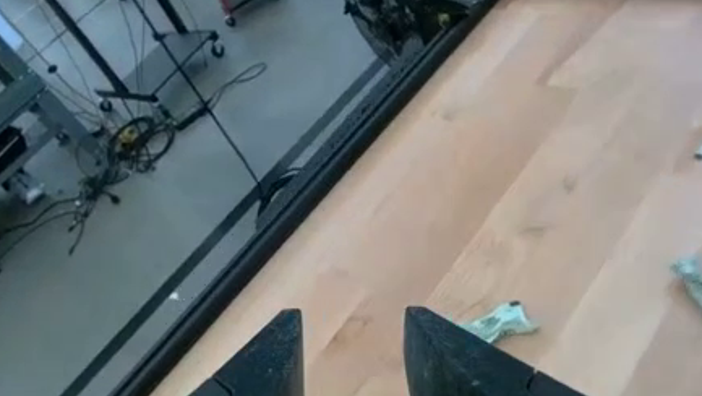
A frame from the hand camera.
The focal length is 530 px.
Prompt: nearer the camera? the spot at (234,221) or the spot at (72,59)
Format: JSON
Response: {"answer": "spot at (234,221)"}

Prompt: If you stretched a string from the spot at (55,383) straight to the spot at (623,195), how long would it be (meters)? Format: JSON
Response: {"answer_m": 1.93}

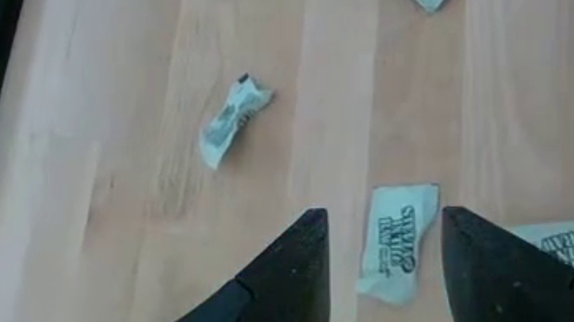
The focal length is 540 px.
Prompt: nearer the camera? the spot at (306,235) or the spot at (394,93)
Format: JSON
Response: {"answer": "spot at (306,235)"}

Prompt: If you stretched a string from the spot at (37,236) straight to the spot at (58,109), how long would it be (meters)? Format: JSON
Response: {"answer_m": 0.09}

